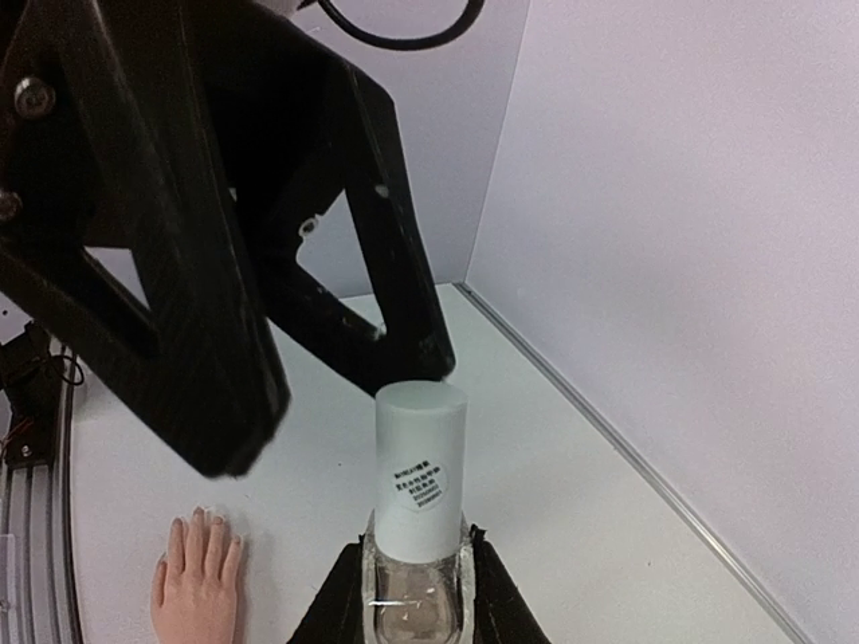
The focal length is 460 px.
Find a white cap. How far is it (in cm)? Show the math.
Pixel: (419, 415)
Opposite edges: (378, 471), (462, 472)
Apparent size = √((462 − 378)² + (472 − 471)²) = 84 px
Actual size ≈ 1.5 cm
Distance from the camera = focal length × actual size ÷ apparent size = 460 × 1.5 ÷ 84 = 8.2 cm
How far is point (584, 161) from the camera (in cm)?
66.2
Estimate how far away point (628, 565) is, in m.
0.46
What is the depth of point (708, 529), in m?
0.52
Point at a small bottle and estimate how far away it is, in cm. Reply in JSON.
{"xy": [416, 535], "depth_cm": 7.4}
